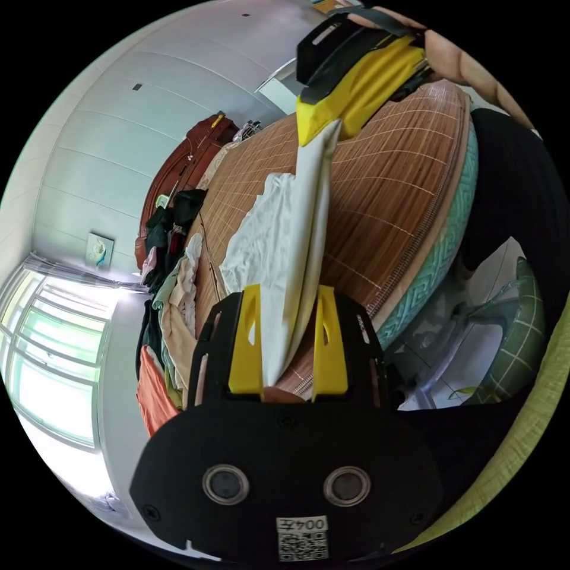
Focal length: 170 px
Question: Range to pixel (242,162)?
[a] 96.7 cm
[b] 211.1 cm
Answer: a

Question: How far is pixel (242,162) located from pixel (351,196)?
[a] 223.2 cm
[b] 895.6 cm
[c] 447.1 cm
[d] 111.4 cm
Answer: d

Question: Give me the depth of pixel (351,196).
[a] 49.2 cm
[b] 12.4 cm
[c] 24.7 cm
Answer: c

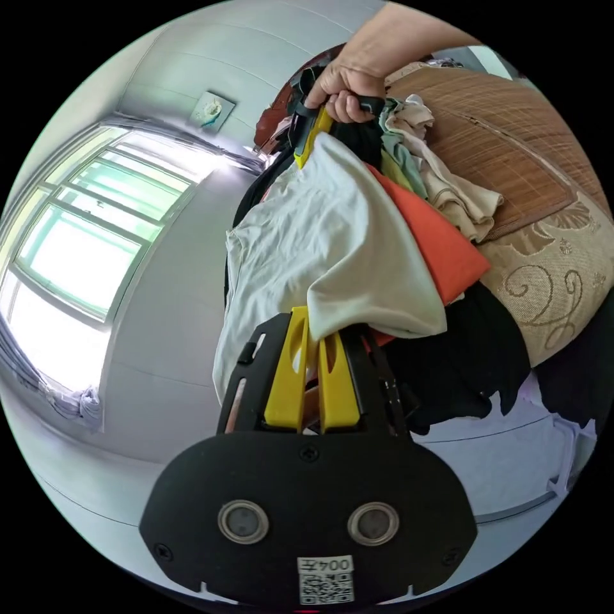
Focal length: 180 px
Question: Range to pixel (222,165)?
[a] 45.1 cm
[b] 189.9 cm
[c] 92.6 cm
Answer: b

Question: How far is pixel (192,217) located from pixel (239,176)?
[a] 66.9 cm
[b] 113.3 cm
[c] 39.5 cm
[d] 23.3 cm
Answer: b

Question: Give me the depth of pixel (192,217).
[a] 402.1 cm
[b] 243.8 cm
[c] 147.8 cm
Answer: c

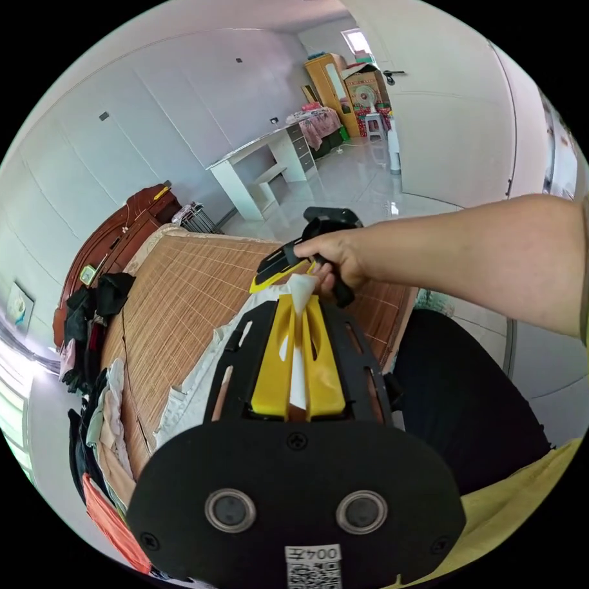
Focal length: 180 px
Question: Range to pixel (350,193)?
[a] 109.3 cm
[b] 58.5 cm
[c] 204.2 cm
Answer: c

Question: How far is pixel (187,310) located from pixel (252,143)?
[a] 372.1 cm
[b] 90.9 cm
[c] 183.9 cm
Answer: c

Question: Give me the depth of pixel (187,310).
[a] 155.8 cm
[b] 72.5 cm
[c] 33.8 cm
[d] 334.8 cm
Answer: b

